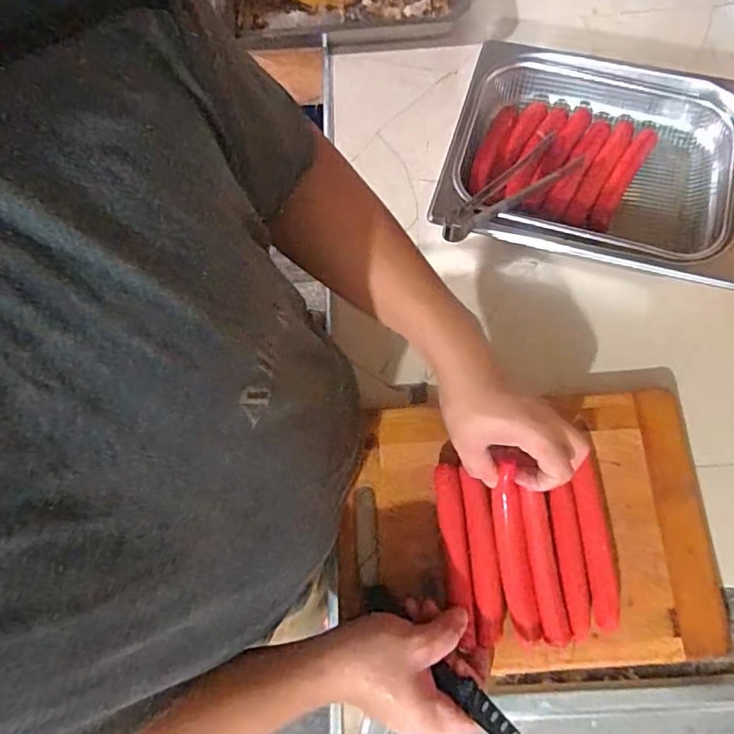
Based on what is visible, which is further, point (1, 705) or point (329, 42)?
point (329, 42)

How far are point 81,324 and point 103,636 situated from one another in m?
0.14

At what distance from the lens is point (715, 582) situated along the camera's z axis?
0.49m

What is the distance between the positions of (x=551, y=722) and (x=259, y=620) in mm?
272

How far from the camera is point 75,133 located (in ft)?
0.63

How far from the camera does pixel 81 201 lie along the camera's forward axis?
0.636ft

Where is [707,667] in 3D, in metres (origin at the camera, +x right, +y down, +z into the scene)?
(0.293, 0.256, 0.478)

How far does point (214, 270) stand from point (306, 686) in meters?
0.33

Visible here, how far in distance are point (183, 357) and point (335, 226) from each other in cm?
22.3

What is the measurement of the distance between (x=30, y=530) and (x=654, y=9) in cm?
87.0

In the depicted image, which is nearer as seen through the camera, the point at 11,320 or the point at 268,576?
the point at 11,320

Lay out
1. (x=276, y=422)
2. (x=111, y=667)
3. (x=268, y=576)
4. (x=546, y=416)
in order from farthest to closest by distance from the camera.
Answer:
1. (x=546, y=416)
2. (x=268, y=576)
3. (x=276, y=422)
4. (x=111, y=667)

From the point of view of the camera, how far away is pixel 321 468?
16.34 inches

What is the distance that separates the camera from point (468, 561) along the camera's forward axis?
505mm

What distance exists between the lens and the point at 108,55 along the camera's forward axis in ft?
0.66

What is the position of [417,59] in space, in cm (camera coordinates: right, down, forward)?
(7.0, -41.1, 72.0)

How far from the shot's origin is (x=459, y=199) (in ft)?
1.91

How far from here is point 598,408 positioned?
537 millimetres

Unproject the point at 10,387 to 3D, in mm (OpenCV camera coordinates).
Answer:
(-109, 5, 188)

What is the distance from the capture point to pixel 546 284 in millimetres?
625

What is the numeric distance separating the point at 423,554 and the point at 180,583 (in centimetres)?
28.1

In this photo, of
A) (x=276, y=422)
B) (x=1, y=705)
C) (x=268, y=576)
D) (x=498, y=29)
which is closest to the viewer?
(x=1, y=705)

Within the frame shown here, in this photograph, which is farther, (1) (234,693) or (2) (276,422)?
(1) (234,693)
